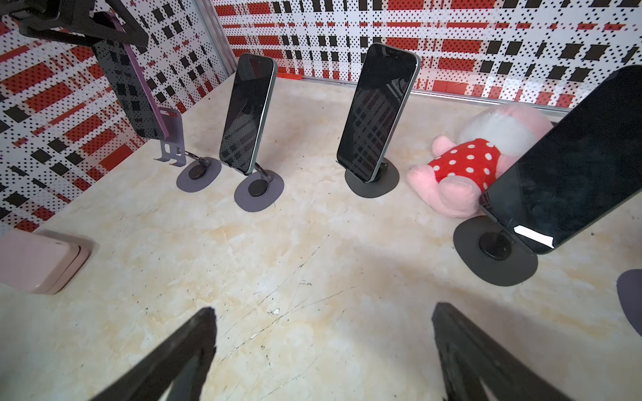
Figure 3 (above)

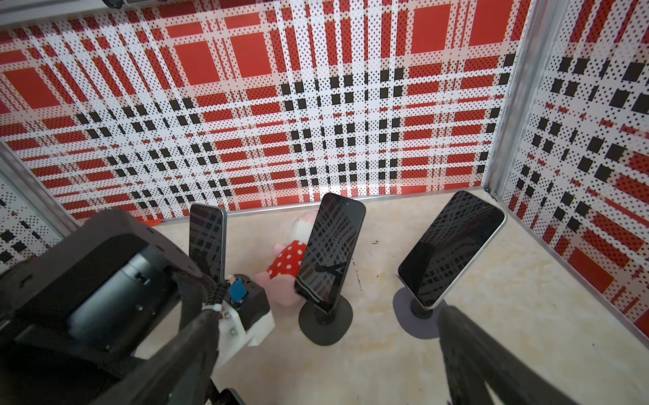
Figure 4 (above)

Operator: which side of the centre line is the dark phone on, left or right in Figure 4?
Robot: left
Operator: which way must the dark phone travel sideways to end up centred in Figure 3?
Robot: left
